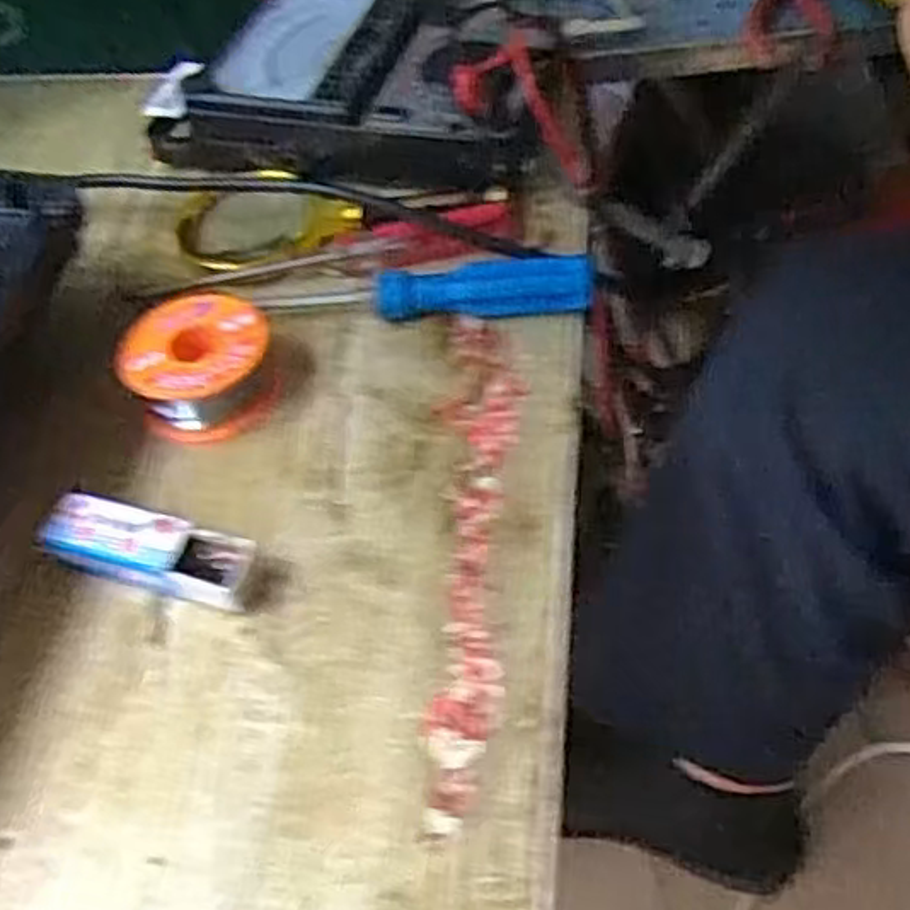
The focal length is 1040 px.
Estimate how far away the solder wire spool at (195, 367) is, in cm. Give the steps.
Opposite edges: (113, 367), (276, 368)
True size: about 6.5 cm
Size in the image = sqrt((276 - 113)^2 + (368 - 367)^2) = 163 px
Distance from the camera = focal length * true size / size in the image = 1040 * 6.5 / 163 = 41.5 cm
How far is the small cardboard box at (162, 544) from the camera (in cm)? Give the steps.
Opposite edges: (44, 522), (253, 587)
True size: about 7.5 cm
Size in the image = sqrt((253 - 44)^2 + (587 - 522)^2) = 219 px
Distance from the camera = focal length * true size / size in the image = 1040 * 7.5 / 219 = 35.6 cm
